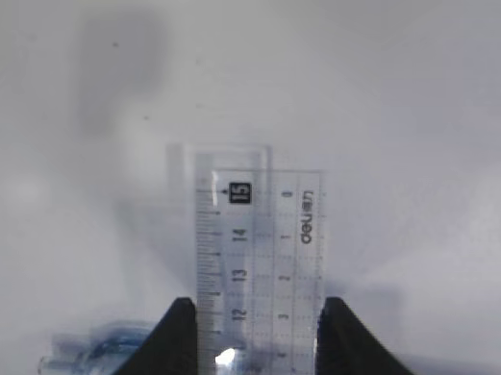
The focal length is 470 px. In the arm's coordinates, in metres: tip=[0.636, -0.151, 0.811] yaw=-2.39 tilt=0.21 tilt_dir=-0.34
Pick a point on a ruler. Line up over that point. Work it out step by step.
Ruler: pixel (258, 220)
Going straight down, the gripper lands at: (258, 291)
Offset right in the image ≈ -0.001 m
Offset up in the image ≈ 0.020 m
Image right, in the arm's axes = (cos(yaw), sin(yaw)) = (cos(-2.39), sin(-2.39)) = (-0.731, -0.683)
Image up, in the arm's axes = (-sin(yaw), cos(yaw)) = (0.683, -0.731)
Move = offset right · image right + offset up · image up = -0.001 · (-0.731, -0.683) + 0.020 · (0.683, -0.731) = (0.014, -0.014) m
Target = tip + move = (0.636, -0.151) + (0.014, -0.014) = (0.650, -0.165) m
Length of the move = √(0.014² + (-0.014)²) = 0.01980 m
Lined up before the move (within 0.02 m)? 0.01980 < 0.02, so yes
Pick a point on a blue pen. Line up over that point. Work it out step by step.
Blue pen: pixel (104, 351)
Going straight down, the gripper lands at: (258, 291)
Offset right in the image ≈ -0.047 m
Offset up in the image ≈ -0.021 m
Image right, in the arm's axes = (cos(yaw), sin(yaw)) = (cos(-2.39), sin(-2.39)) = (-0.731, -0.683)
Image up, in the arm's axes = (-sin(yaw), cos(yaw)) = (0.683, -0.731)
Move = offset right · image right + offset up · image up = -0.047 · (-0.731, -0.683) + (-0.021) · (0.683, -0.731) = (0.020, 0.047) m
Target = tip + move = (0.636, -0.151) + (0.020, 0.047) = (0.656, -0.104) m
Length of the move = √(0.020² + 0.047²) = 0.051 m
Lined up before the move (within 0.02 m)? 0.051 ≥ 0.02, so no
